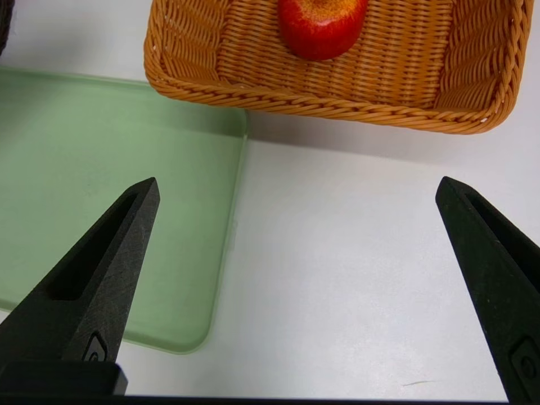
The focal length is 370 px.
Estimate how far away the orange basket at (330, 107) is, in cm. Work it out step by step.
True size ≈ 29.1 cm
Opposite edges: (144, 67), (523, 67)
Apparent size = 523 − 144 = 379 px
Depth = focal length × true size / apparent size = 370 × 29.1 / 379 = 28.4 cm
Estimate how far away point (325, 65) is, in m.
0.362
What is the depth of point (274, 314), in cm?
36.2
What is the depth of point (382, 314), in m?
0.348
